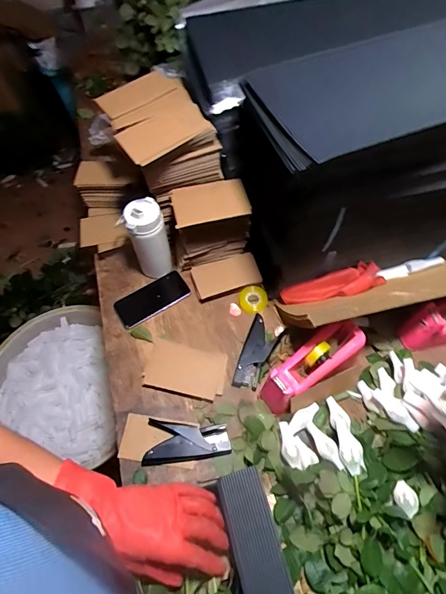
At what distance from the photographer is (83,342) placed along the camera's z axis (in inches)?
52.95

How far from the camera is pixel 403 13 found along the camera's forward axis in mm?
800

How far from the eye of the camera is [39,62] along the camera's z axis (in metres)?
2.001

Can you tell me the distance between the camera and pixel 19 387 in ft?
4.084

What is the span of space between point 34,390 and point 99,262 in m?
0.633

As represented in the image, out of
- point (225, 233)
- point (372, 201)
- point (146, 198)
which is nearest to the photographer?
point (372, 201)

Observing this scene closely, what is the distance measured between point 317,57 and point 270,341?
48.3 cm

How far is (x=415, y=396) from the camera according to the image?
615 millimetres

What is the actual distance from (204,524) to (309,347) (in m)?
0.335

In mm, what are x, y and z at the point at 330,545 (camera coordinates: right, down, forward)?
(159, 367, 554)

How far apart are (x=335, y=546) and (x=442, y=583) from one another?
0.464 ft

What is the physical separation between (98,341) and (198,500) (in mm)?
989

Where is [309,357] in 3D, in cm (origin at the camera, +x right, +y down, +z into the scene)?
(15.3, 10.7, 66.6)

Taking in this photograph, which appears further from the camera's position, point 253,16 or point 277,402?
point 253,16

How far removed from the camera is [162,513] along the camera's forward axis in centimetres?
44.1

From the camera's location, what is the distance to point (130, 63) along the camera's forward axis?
115.2cm

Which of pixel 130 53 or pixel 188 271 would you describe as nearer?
pixel 188 271

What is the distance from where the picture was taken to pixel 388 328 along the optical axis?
763 millimetres

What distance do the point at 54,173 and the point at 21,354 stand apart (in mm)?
1410

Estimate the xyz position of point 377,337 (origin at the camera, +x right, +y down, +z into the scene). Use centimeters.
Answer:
(31.3, 8.2, 76.1)

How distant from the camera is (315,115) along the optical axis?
60.9cm

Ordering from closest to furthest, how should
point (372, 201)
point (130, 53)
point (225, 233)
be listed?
point (372, 201) < point (225, 233) < point (130, 53)

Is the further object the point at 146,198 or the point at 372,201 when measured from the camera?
the point at 146,198
